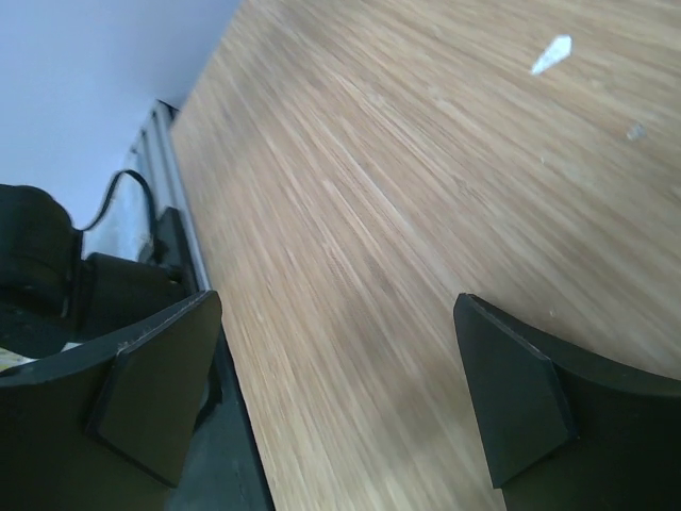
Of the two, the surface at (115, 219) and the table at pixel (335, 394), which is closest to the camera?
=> table at pixel (335, 394)
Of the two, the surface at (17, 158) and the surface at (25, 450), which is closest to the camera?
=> surface at (25, 450)
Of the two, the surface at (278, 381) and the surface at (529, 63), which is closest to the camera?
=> surface at (529, 63)
